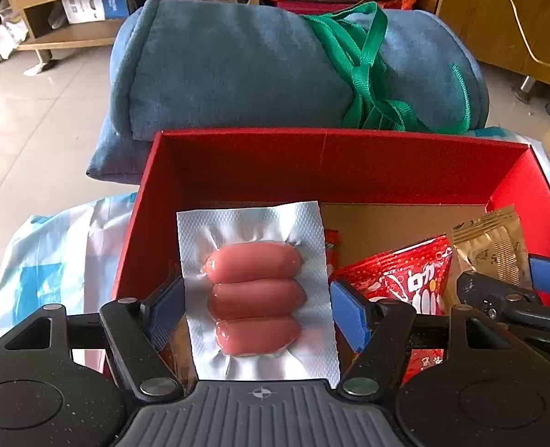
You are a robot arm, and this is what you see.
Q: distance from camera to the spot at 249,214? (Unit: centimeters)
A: ~16.0cm
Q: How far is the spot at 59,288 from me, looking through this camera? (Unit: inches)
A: ~9.1in
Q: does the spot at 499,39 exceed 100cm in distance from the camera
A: no
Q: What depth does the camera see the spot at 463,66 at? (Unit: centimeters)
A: ~28.4cm
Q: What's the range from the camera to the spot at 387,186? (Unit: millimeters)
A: ~254mm
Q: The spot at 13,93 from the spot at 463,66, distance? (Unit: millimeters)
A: ~1173mm
